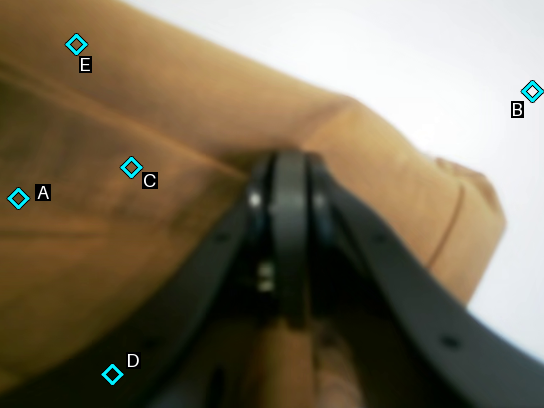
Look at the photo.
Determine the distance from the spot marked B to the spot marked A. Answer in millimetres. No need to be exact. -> 195
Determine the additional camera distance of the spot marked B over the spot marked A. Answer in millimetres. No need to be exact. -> 51
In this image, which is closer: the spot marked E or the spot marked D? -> spot marked D
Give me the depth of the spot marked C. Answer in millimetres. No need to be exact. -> 114
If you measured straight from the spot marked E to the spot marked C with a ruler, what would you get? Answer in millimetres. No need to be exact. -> 36
